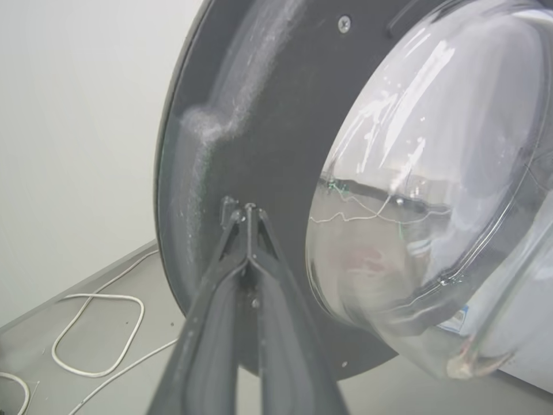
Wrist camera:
Question: Camera-to-point at 41,177 range?
Answer: 62.4 cm

Question: Camera-to-point at 40,383 range?
Answer: 62.3 cm

Question: Camera-to-point at 136,368 range?
Answer: 64.3 cm

Question: Camera-to-point at 143,257 range?
Answer: 98.1 cm

Question: Camera-to-point at 136,273 range?
Answer: 92.8 cm

